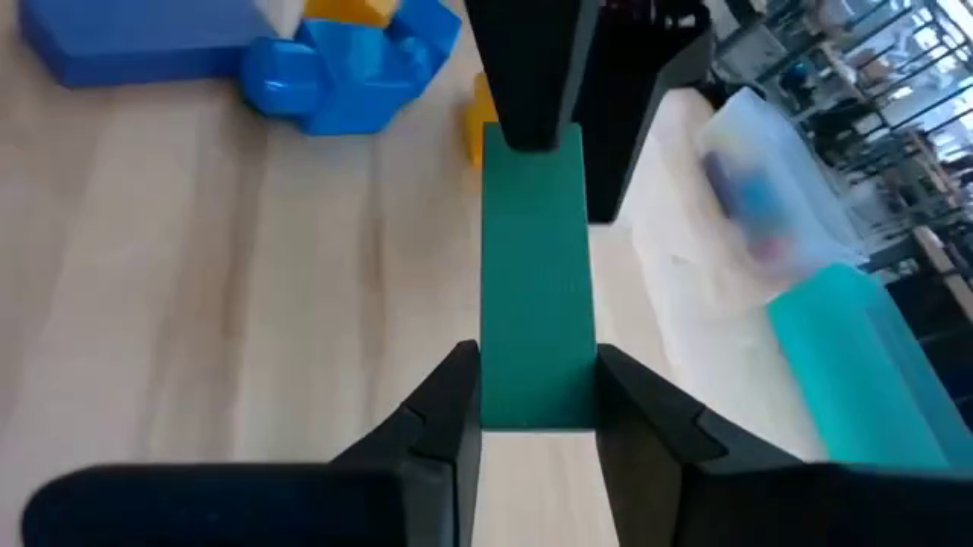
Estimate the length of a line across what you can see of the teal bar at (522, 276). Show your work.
Real span ≈ 2.3 cm
Edge pixels: (482, 276), (589, 276)
Span in the image = 589 - 482 = 107 px
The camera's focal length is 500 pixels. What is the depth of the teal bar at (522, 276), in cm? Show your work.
Depth = focal length * real span / span in the image = 500 * 2.3 / 107 = 10.7 cm
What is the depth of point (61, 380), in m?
0.117
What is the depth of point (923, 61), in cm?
376.1
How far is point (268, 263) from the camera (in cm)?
16.4
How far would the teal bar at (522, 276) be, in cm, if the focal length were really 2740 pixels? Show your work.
Depth = focal length * real span / span in the image = 2740 * 2.3 / 107 = 58.9 cm
